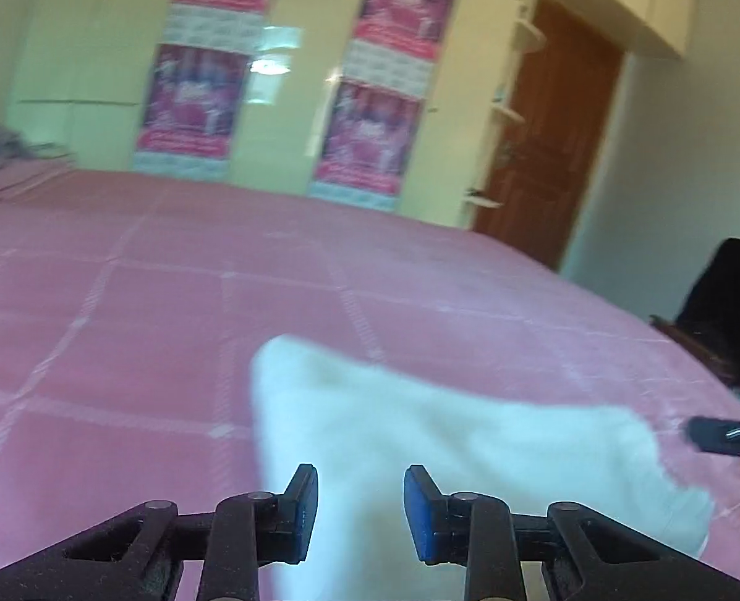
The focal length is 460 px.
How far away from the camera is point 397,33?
5.952 ft

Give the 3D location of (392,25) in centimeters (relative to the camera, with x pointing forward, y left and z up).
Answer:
(179.1, -10.4, 120.8)

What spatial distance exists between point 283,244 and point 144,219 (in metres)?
0.256

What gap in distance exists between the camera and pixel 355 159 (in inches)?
78.16

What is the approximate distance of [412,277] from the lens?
82.0 cm

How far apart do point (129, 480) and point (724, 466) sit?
667 millimetres

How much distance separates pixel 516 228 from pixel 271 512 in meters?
3.103

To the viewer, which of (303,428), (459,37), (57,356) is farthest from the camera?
(459,37)

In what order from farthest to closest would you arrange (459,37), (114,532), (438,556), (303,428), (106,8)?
(459,37) → (106,8) → (303,428) → (438,556) → (114,532)

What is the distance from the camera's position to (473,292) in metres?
0.848

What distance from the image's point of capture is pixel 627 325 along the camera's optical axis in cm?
99.0

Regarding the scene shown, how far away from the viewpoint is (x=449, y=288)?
2.714ft

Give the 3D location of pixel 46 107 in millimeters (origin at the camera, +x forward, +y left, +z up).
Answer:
(1433, 1255, 829)

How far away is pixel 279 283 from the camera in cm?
61.5

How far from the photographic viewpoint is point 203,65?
1616 millimetres

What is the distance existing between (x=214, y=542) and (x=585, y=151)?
343.6 centimetres

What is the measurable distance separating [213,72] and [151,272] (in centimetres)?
145.4

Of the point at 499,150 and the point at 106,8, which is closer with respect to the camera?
the point at 106,8

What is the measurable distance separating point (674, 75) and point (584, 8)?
0.758 m

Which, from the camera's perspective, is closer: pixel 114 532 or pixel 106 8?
pixel 114 532

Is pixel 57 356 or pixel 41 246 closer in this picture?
pixel 57 356

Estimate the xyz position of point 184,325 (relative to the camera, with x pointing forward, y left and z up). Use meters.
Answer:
(0.453, 0.188, -0.021)

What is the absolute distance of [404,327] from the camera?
0.601 meters
